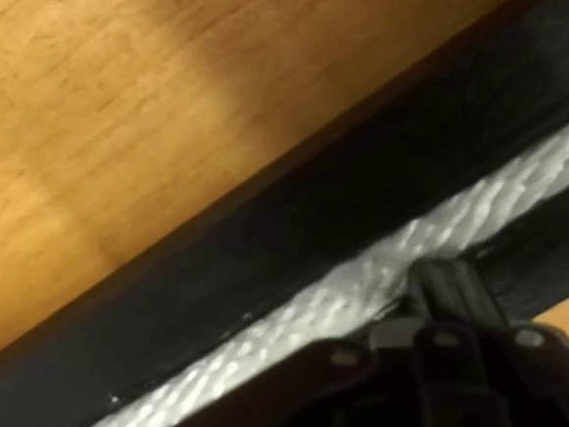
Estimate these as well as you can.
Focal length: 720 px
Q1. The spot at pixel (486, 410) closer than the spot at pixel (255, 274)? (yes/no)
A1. yes

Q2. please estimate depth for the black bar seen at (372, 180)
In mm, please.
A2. 159 millimetres

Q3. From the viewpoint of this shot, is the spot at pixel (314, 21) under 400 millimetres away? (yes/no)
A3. yes

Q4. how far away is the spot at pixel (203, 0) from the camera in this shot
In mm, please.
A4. 198 millimetres

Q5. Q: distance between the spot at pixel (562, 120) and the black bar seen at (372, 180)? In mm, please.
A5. 42 millimetres

